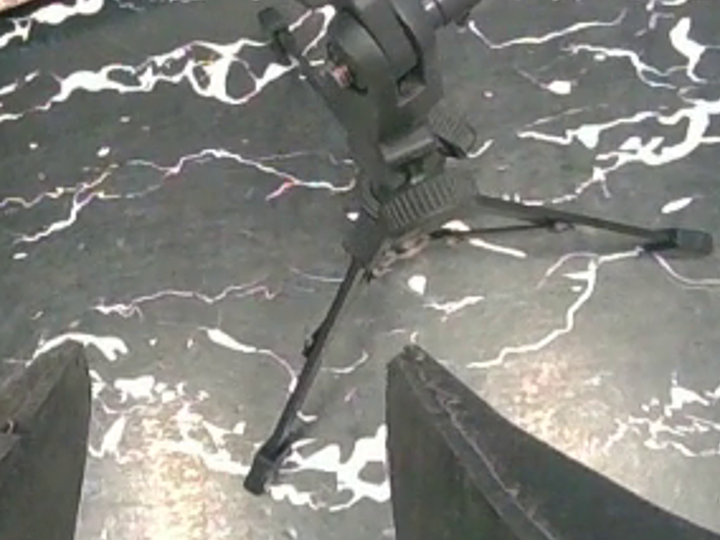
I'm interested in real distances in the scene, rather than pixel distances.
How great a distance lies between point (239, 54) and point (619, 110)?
14.5cm

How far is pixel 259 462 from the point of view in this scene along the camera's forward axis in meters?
0.357

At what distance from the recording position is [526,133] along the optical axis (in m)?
0.376

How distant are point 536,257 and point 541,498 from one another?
281 mm

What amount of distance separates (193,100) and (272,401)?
0.399 feet

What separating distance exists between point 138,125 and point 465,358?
15.5 centimetres

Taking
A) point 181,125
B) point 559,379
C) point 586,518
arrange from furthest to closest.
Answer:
point 181,125, point 559,379, point 586,518

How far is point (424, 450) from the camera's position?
12.0cm

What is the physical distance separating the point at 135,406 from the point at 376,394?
0.090 m

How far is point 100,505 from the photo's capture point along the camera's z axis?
0.362 m

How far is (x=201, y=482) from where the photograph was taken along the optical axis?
0.361 m

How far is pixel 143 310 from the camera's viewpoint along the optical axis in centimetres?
37.4

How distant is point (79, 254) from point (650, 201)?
0.700 feet

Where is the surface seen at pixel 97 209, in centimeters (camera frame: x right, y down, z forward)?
(-10.3, -2.4, 38.1)

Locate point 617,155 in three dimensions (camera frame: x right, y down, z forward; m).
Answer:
(0.092, -0.042, 0.372)

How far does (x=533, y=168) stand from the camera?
374 mm

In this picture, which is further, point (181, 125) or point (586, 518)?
point (181, 125)

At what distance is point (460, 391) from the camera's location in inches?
4.90

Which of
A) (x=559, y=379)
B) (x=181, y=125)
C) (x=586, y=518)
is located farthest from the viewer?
(x=181, y=125)

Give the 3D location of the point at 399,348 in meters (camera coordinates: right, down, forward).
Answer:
(0.013, 0.028, 0.366)

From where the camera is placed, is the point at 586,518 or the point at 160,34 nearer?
the point at 586,518

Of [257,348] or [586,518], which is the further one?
[257,348]

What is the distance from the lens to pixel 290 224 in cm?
37.6
